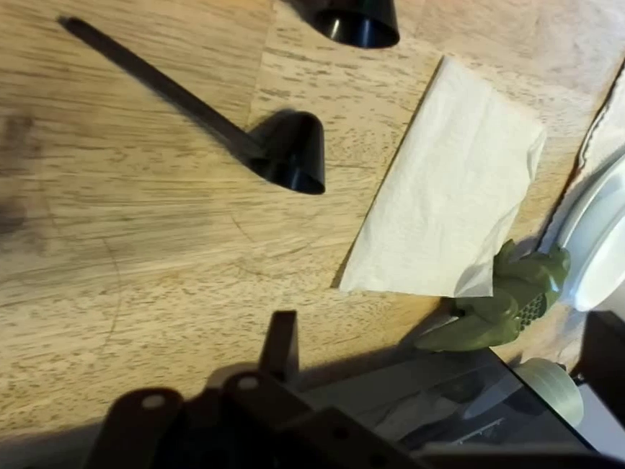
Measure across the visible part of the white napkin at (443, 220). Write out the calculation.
True size ≈ 14.1 cm
Endpoints: (413, 293), (497, 92)
Size in pixels = √((497 - 413)² + (293 - 92)²) = 218 px
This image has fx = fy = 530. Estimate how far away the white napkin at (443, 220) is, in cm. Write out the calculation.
Depth = focal length · true size / size in pixels = 530 · 14.1 / 218 = 34.3 cm
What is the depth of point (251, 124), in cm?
21.8
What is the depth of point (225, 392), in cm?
11.1
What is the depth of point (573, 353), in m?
0.750
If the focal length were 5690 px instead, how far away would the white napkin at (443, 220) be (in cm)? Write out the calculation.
Depth = focal length · true size / size in pixels = 5690 · 14.1 / 218 = 368.0 cm
